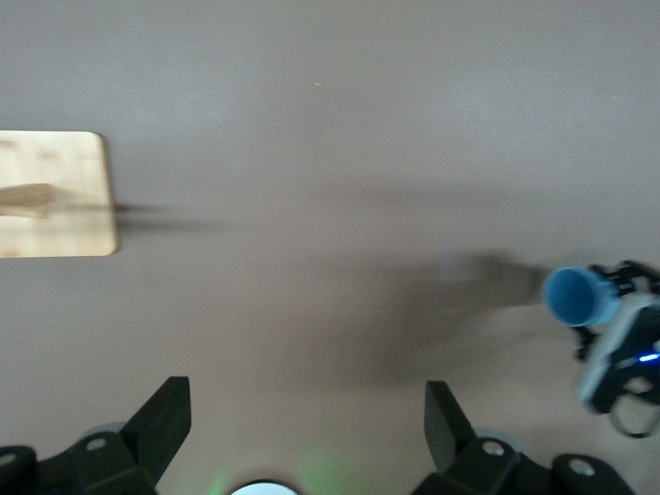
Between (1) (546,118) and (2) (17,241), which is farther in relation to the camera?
(1) (546,118)

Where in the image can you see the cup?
(576, 297)

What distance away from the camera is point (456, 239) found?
1.981 feet

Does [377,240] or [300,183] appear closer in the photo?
[300,183]

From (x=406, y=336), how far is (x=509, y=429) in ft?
0.93

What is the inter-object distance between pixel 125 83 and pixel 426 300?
51.2cm

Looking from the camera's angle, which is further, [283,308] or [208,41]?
[283,308]

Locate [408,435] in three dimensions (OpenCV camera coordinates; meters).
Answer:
(0.131, 0.318, 0.687)

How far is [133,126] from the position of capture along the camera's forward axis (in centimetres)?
50.7

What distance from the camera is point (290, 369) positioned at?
0.63 metres

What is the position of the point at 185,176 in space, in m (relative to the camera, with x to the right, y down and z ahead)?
(-0.198, -0.100, 0.532)

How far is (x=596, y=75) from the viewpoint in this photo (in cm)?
56.6

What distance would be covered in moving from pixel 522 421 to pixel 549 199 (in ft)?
1.30

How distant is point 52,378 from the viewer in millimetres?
581

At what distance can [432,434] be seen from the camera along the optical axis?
0.455ft

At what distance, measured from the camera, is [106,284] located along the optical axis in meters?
0.56

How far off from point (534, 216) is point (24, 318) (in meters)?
0.76

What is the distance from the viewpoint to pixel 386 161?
0.56 m
